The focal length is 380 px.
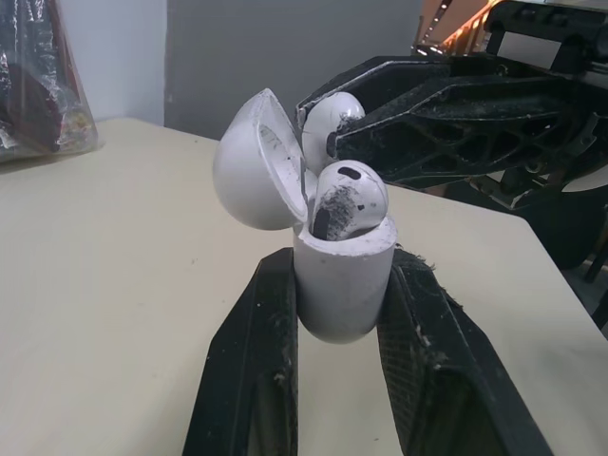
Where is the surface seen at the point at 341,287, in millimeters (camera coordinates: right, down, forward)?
(7, 11, 70)

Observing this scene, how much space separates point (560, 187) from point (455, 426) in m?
0.099

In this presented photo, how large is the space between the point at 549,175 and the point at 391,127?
0.069m

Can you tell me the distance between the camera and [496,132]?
0.312ft

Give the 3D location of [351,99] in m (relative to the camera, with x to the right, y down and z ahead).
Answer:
(0.011, -0.029, 0.086)

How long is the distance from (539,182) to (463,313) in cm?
8.0

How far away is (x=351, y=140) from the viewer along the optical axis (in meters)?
0.083

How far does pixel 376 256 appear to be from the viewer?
0.224 ft

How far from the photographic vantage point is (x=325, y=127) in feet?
0.279

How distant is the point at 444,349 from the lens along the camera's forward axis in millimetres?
60

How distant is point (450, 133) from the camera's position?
9.1 cm

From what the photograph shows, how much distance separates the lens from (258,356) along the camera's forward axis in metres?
0.060

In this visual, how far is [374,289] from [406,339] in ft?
0.037

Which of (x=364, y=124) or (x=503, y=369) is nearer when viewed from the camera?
(x=503, y=369)

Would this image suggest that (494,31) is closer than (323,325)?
No

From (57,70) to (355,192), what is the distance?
0.510 m

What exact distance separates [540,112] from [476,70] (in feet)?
0.097

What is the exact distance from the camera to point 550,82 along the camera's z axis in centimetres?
10.1

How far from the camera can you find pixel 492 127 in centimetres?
9.3

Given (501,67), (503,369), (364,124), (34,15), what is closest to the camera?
(503,369)

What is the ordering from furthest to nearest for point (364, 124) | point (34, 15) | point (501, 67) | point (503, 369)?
point (34, 15)
point (501, 67)
point (364, 124)
point (503, 369)

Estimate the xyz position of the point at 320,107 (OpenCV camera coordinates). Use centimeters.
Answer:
(0.4, -2.7, 8.7)

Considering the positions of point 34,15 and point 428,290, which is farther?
point 34,15
